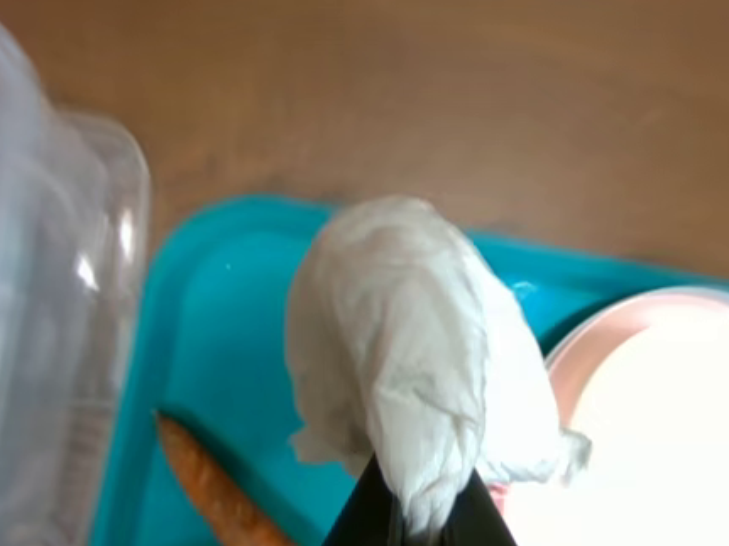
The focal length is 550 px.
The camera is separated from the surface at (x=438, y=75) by twenty-eight centimetres.
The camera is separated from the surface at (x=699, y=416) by twenty-five centimetres.
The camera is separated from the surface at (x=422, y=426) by eight centimetres.
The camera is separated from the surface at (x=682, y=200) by twenty-eight centimetres.
